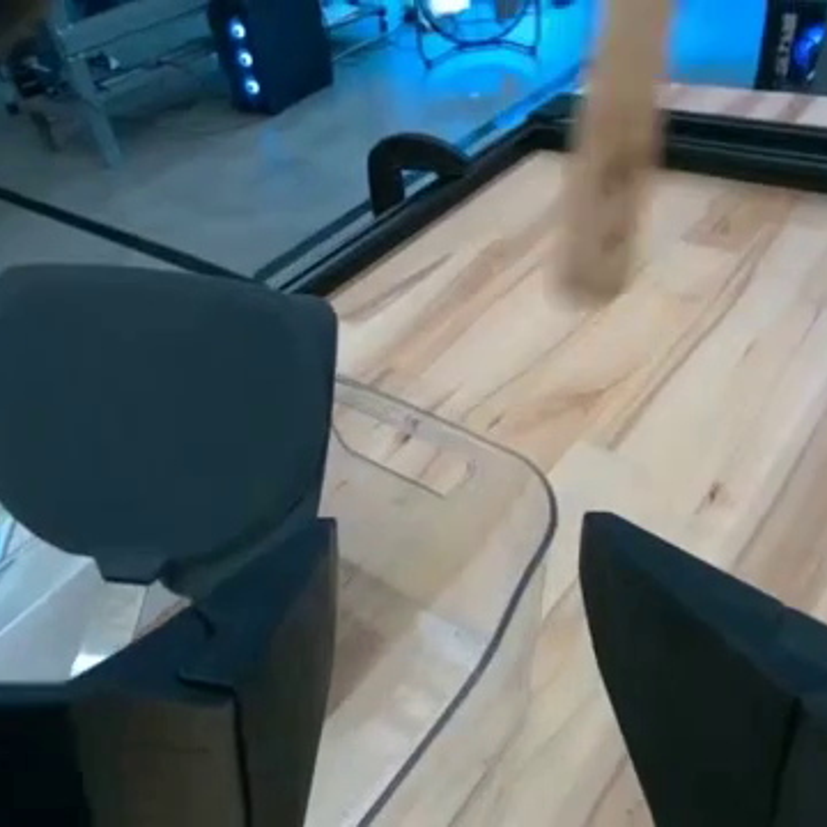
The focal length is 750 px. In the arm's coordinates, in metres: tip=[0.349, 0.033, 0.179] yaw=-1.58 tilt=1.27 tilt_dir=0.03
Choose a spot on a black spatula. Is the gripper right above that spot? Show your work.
Black spatula: at (138, 423)
Where the gripper would land: below the image
Error right in the image: about -0.111 m
Error up in the image: about 0.133 m
Image right, in the arm's axes = (cos(yaw), sin(yaw)) = (cos(-1.58), sin(-1.58)) = (-0.009, -1.000)
Image up, in the arm's axes = (-sin(yaw), cos(yaw)) = (1.000, -0.009)
Move = error right * image right + error up * image up = -0.111 * (-0.009, -1.000) + 0.133 * (1.000, -0.009) = (0.134, 0.110) m
Target = tip + move = (0.349, 0.033) + (0.134, 0.110) = (0.483, 0.143) m
Distance to move = sqrt(0.134^2 + 0.110^2) = 0.173 m
Lined up (within 0.02 m)? 0.173 >= 0.02, so no
